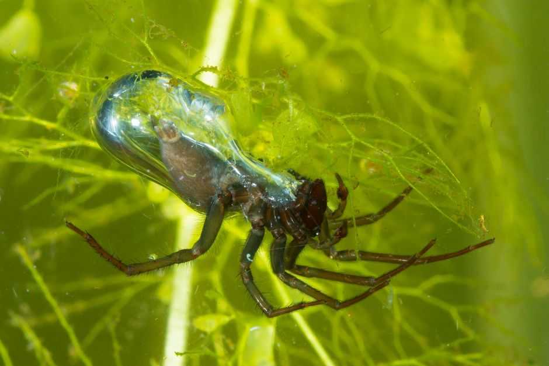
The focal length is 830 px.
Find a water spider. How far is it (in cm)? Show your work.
Location: (233, 184)
Edge pixels: (96, 99), (388, 283)
Span in pixels = sqrt((388 - 96)^2 + (283 - 99)^2) = 345 px
Physical span ≈ 2.3 cm
Depth = focal length * physical span / span in pixels = 830 * 2.3 / 345 = 5.5 cm
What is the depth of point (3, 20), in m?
0.063
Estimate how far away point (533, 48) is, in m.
0.069
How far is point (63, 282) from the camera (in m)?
0.064
